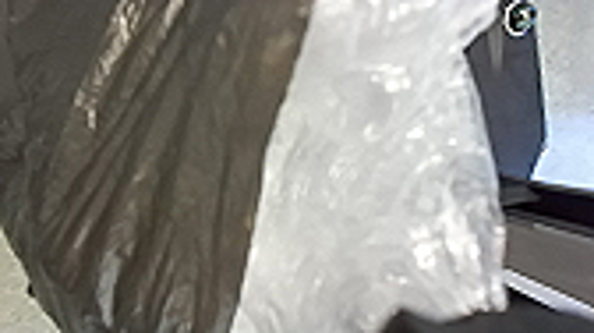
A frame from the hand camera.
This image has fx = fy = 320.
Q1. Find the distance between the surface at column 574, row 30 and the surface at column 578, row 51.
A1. ~76 mm

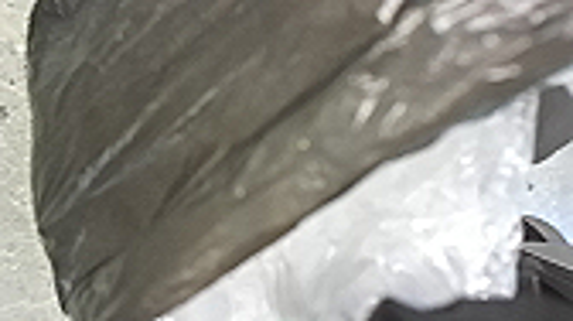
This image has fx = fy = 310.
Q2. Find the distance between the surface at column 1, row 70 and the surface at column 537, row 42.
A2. ~498 mm

